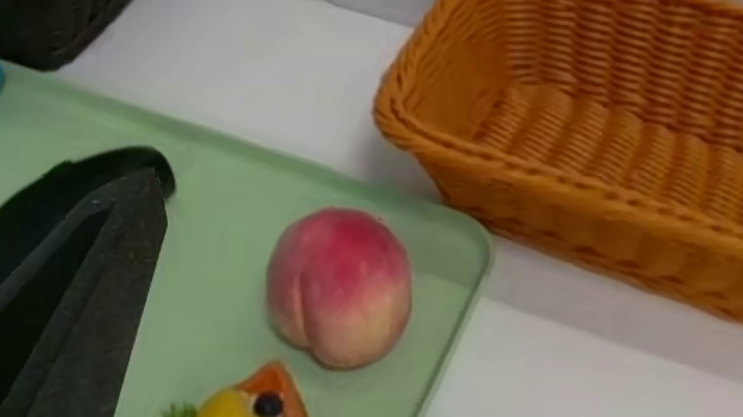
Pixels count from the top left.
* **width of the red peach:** 2.6 inches
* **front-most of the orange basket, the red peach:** the red peach
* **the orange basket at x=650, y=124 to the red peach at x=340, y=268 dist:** 10.2 inches
